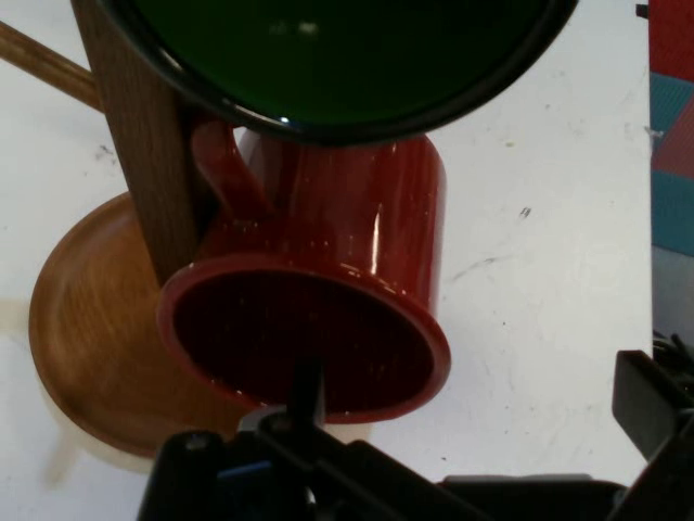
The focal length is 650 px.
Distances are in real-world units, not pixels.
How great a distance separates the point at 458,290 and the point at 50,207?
0.222m

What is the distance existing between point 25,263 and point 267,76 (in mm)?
249

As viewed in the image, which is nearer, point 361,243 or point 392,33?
point 392,33

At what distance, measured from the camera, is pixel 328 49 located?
0.138 meters

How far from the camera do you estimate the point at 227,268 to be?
194 millimetres

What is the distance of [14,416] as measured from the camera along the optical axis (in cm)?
29.6

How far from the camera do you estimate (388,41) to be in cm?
13.6

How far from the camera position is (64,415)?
11.70 inches

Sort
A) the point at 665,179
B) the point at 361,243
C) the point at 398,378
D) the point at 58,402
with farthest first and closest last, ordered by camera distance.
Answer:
1. the point at 665,179
2. the point at 58,402
3. the point at 398,378
4. the point at 361,243

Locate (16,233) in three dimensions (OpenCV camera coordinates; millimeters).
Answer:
(-173, -14, 346)

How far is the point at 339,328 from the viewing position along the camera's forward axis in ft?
0.913

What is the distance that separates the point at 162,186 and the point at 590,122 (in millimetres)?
296

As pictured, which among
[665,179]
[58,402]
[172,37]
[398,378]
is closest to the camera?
[172,37]

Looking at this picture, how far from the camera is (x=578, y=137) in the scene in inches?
15.93

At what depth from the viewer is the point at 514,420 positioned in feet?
1.000

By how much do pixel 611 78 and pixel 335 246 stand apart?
319mm

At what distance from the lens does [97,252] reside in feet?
1.049

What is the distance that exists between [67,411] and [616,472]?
23.9 cm

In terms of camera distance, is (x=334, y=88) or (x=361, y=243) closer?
(x=334, y=88)

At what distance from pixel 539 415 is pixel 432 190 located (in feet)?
0.421

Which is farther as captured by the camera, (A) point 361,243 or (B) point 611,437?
(B) point 611,437

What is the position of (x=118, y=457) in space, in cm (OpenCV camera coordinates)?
(-10.0, 8.6, 28.9)

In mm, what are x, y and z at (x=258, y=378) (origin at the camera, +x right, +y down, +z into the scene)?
(-36, 47, 261)
